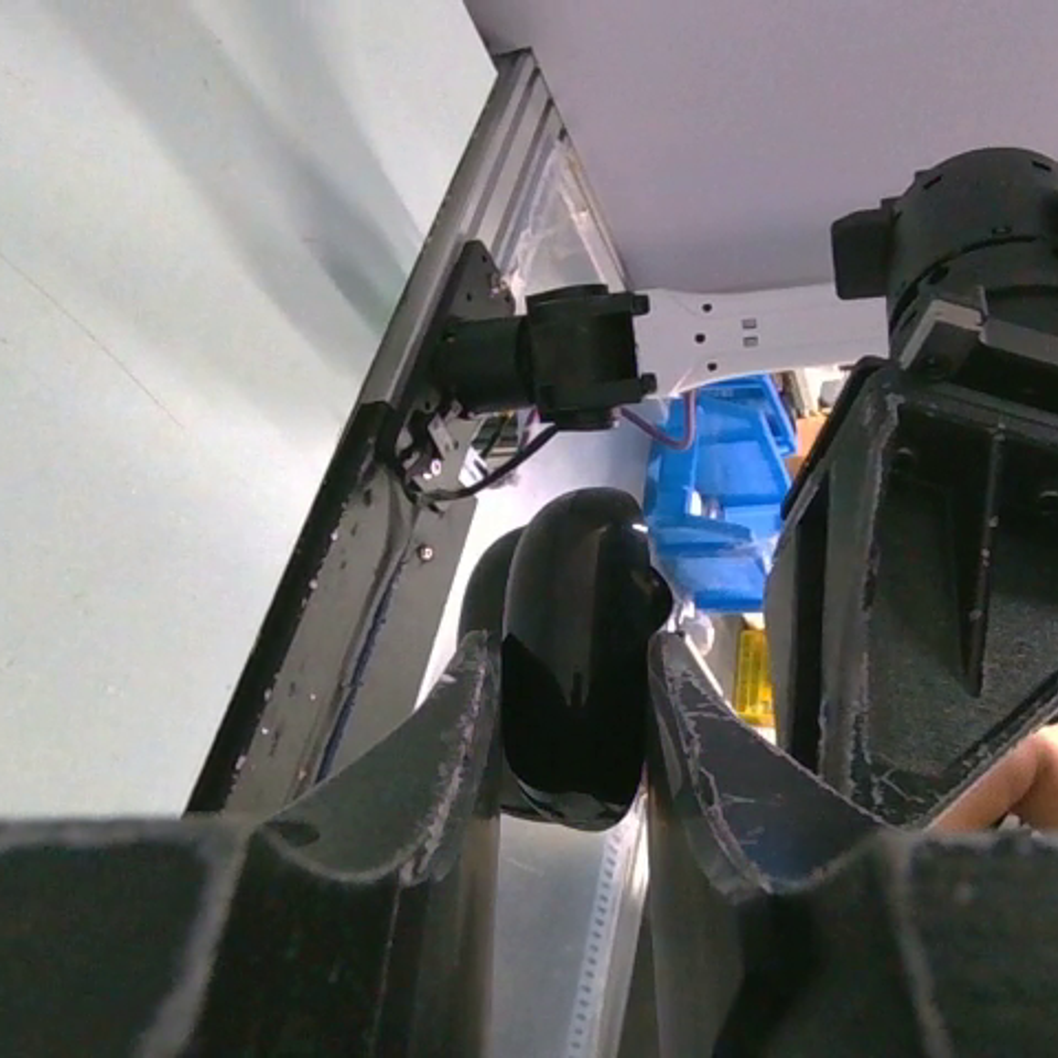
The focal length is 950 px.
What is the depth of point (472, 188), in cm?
69.1
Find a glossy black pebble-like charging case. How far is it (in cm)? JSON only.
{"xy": [574, 629], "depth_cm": 13.6}
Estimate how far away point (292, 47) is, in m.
0.527
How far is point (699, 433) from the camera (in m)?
1.025
